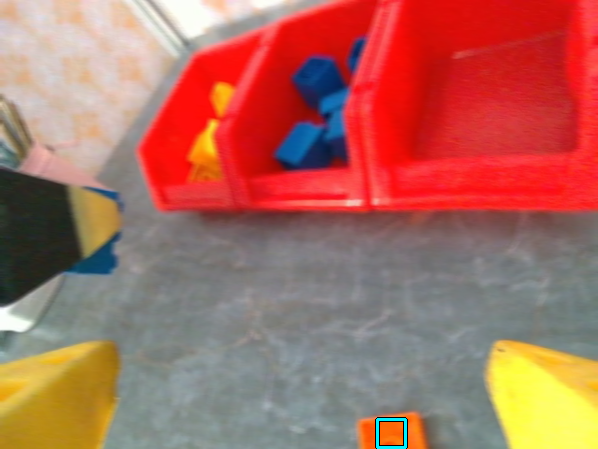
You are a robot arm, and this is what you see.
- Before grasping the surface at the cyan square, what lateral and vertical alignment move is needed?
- Right by 2 inches and down by 4 inches.
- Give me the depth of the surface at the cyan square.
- 7 inches.
